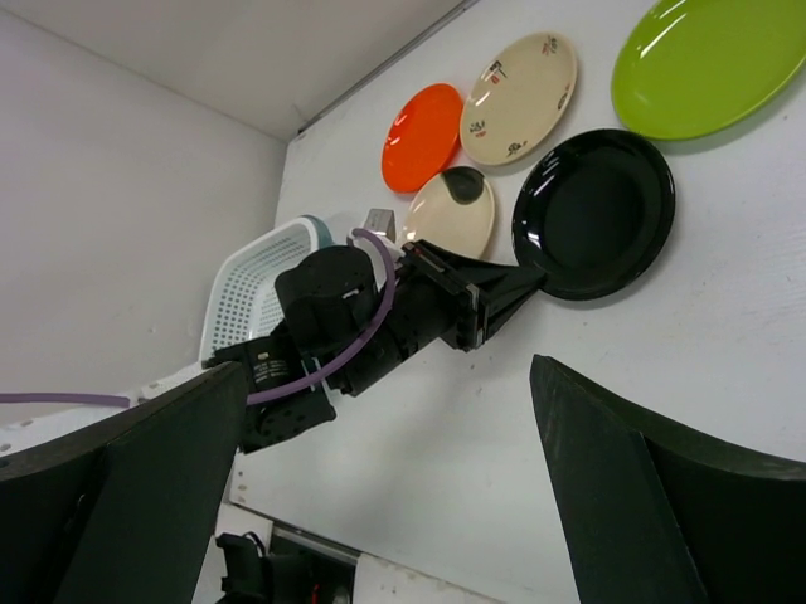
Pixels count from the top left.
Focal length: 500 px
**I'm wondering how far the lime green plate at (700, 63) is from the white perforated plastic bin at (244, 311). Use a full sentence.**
The lime green plate at (700, 63) lies at a distance from the white perforated plastic bin at (244, 311) of about 76.3 centimeters.

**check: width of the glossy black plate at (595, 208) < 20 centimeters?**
yes

